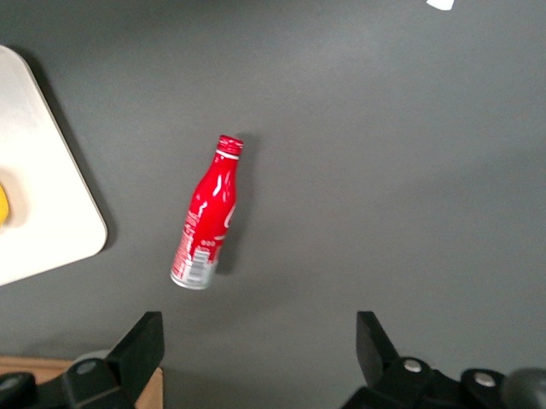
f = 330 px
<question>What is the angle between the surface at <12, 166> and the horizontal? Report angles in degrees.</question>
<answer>0 deg</answer>
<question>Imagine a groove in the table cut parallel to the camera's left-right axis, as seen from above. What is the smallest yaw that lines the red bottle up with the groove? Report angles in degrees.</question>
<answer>71 deg</answer>
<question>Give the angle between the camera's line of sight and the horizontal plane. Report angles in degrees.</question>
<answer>77 deg</answer>
